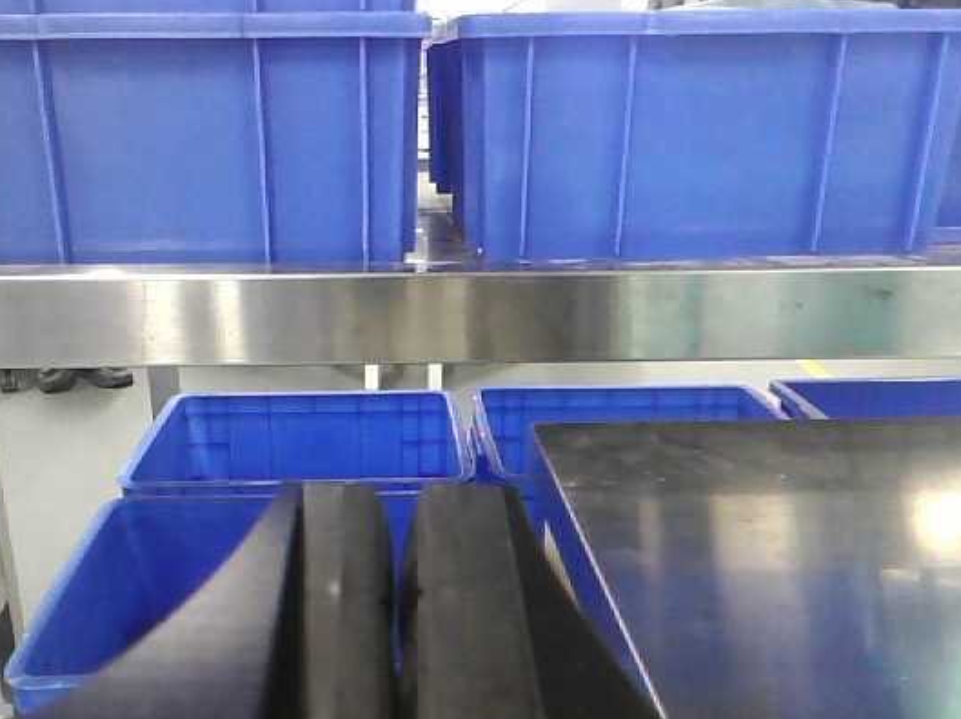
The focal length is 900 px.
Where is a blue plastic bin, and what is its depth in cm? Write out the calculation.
Pixel: (95, 137)
Edges: (145, 15), (145, 260)
Apparent size = 260 - 15 = 245 px
True size ≈ 15.3 cm
Distance from the camera = focal length · true size / apparent size = 900 · 15.3 / 245 = 56.2 cm
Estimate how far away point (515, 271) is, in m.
0.568
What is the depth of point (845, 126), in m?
0.592
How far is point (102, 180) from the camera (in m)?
0.577
